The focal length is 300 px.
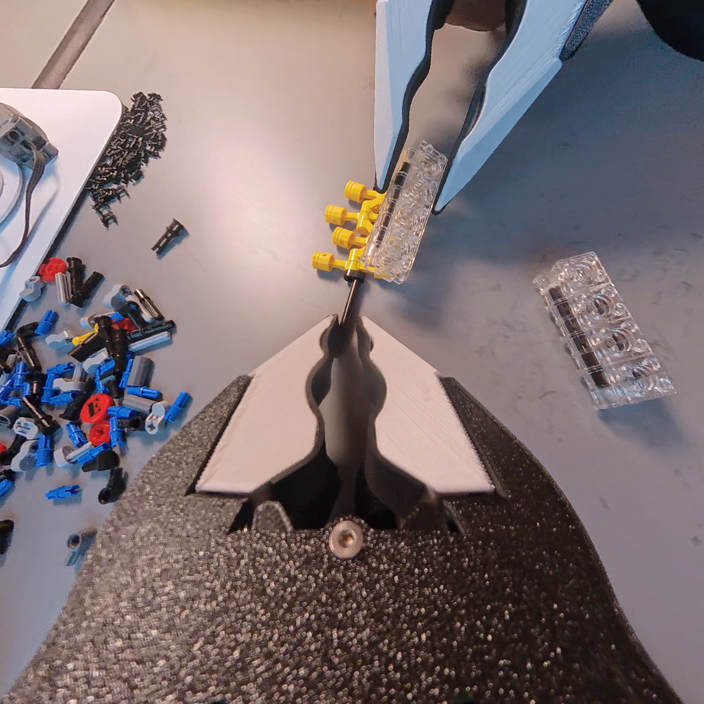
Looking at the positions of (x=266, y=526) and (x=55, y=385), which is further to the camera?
(x=55, y=385)

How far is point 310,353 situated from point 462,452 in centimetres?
6.0

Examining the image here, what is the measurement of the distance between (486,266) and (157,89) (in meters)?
0.28

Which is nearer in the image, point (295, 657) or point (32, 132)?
point (295, 657)

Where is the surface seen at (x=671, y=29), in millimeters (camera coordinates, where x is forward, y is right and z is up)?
(175, 189, 191)

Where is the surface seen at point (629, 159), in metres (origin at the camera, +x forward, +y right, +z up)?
(0.162, 0.152, 0.105)

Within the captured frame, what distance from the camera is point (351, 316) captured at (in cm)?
15.8

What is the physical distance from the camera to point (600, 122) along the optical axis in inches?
6.70

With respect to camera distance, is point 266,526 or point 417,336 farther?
point 417,336

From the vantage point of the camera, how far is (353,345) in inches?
6.04

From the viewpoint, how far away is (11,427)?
6.29 inches

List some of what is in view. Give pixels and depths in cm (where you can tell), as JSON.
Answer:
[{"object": "black pin", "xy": [170, 236], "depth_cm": 18.5}, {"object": "black axle", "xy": [350, 300], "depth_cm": 15.5}, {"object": "clear cylinder block", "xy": [404, 213]}, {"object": "white tray", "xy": [76, 125], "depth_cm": 22.4}]

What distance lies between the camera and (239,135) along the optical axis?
0.21 m

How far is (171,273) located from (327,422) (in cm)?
13.3

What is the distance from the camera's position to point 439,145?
18.1 centimetres

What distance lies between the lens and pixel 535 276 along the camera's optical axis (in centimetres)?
15.1

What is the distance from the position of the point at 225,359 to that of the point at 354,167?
0.463ft

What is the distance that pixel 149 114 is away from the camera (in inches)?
8.76
